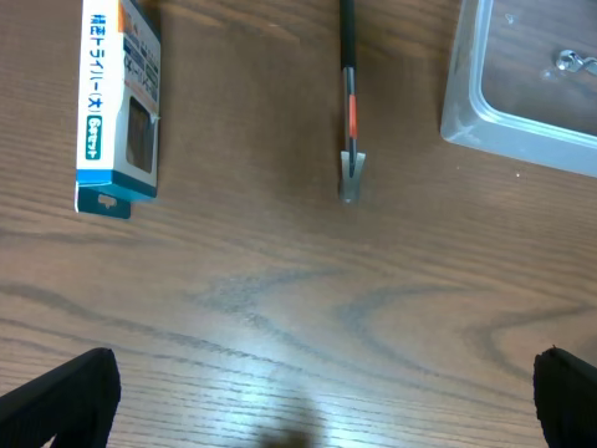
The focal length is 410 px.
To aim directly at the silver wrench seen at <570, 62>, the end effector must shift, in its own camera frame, up.
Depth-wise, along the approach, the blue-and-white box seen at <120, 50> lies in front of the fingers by 8 inches.
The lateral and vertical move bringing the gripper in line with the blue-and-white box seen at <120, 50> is 5 inches left and 2 inches up.
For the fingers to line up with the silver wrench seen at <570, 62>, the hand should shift 8 inches right.
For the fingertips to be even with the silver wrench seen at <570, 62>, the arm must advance 12 inches.
